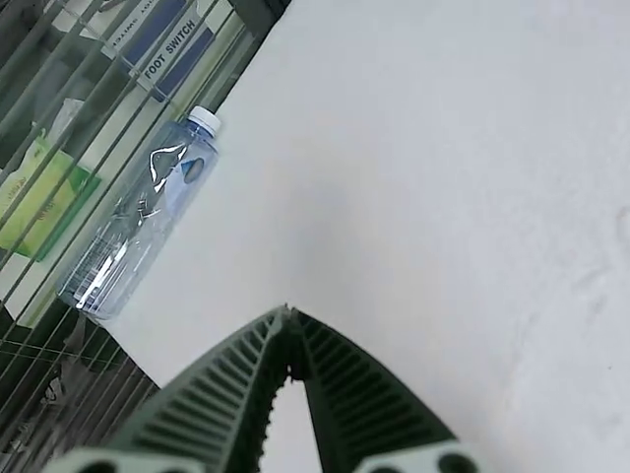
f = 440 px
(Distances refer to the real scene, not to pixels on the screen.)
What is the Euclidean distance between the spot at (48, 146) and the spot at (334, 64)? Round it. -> ~31 centimetres
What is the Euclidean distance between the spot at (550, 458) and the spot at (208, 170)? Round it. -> ~39 centimetres
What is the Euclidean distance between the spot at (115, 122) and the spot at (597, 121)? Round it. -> ~47 centimetres
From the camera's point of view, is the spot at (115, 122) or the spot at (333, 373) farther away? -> My answer is the spot at (115, 122).
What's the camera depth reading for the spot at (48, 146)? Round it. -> 47 centimetres, roughly.
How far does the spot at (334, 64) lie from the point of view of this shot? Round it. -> Roughly 46 centimetres.
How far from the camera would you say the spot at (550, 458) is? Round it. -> Roughly 25 centimetres from the viewpoint.
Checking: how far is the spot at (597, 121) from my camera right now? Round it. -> Estimated at 31 centimetres.
